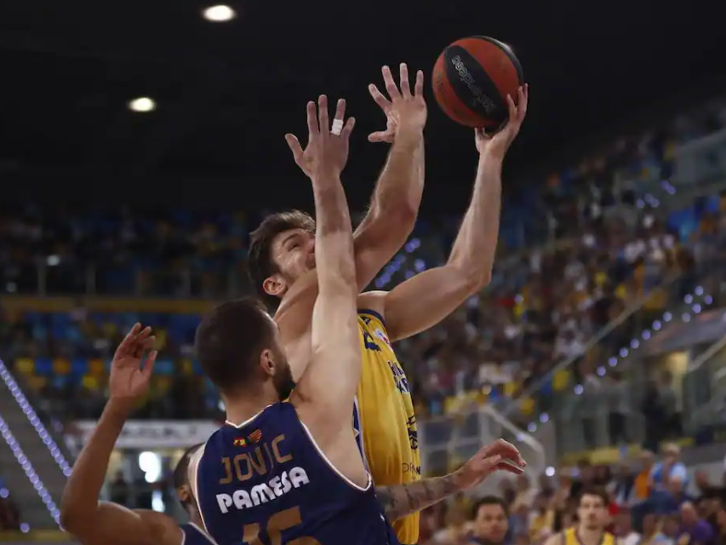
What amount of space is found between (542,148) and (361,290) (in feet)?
61.9

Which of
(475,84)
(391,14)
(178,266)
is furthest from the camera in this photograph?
(178,266)

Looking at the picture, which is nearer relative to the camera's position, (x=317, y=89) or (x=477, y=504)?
(x=477, y=504)

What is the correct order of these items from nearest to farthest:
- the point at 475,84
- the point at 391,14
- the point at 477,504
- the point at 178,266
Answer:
the point at 475,84, the point at 477,504, the point at 391,14, the point at 178,266

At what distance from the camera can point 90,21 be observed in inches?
678

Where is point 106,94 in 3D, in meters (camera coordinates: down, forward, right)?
(-2.38, 19.92, -3.43)

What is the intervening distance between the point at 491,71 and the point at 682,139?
15356mm

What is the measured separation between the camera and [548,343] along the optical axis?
18061 mm

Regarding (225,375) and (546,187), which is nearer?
(225,375)

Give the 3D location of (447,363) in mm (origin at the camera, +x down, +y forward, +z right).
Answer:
(1155, 18788, 1073)

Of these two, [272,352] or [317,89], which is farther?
[317,89]

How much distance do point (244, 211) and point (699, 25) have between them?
28.8ft

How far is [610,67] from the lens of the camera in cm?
1951

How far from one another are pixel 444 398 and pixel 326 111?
586 inches

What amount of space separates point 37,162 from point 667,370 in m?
12.5

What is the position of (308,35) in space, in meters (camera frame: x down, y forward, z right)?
(-2.88, 17.98, -0.66)

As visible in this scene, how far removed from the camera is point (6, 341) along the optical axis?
1854 centimetres

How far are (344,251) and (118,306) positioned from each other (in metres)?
18.2

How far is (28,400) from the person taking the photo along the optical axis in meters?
17.1

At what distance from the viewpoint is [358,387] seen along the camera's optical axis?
144 inches

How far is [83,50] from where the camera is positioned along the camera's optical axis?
18134mm

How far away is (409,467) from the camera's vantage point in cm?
373

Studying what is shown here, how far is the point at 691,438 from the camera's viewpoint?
508 inches
